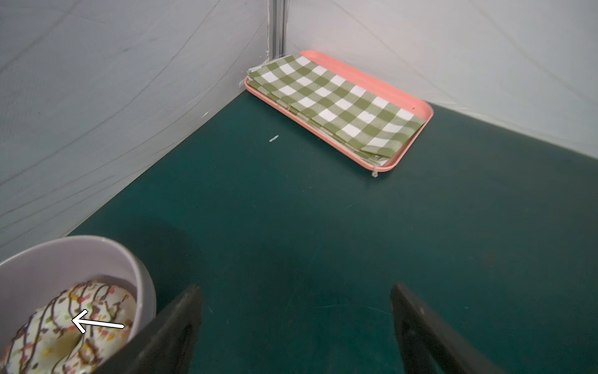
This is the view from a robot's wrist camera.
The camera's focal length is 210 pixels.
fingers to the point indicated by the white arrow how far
0.160 m
